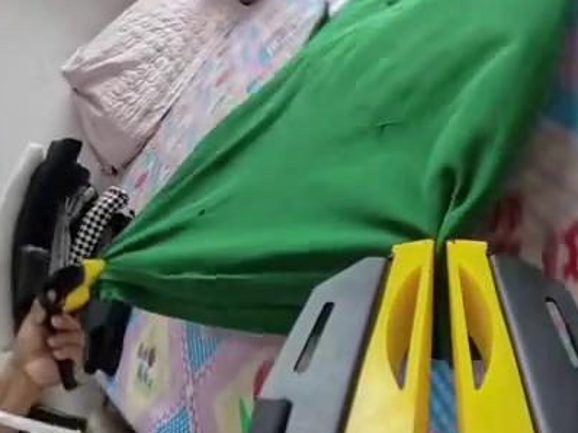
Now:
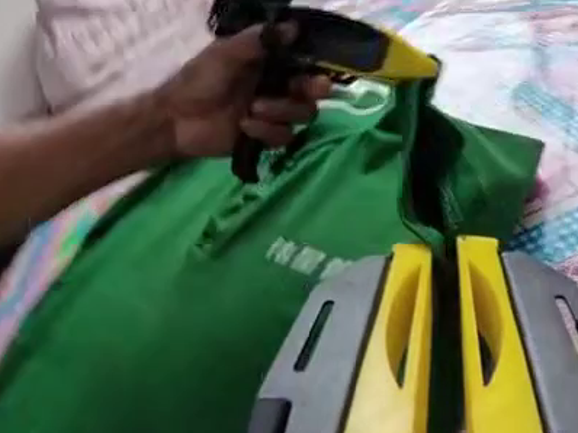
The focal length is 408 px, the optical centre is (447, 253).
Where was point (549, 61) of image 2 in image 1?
out of view
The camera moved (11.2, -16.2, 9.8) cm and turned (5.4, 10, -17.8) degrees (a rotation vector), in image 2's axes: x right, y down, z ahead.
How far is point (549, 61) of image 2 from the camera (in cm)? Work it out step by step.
Same point in image 1: out of view, so can't triangulate
Estimated depth ~ 52.2 cm
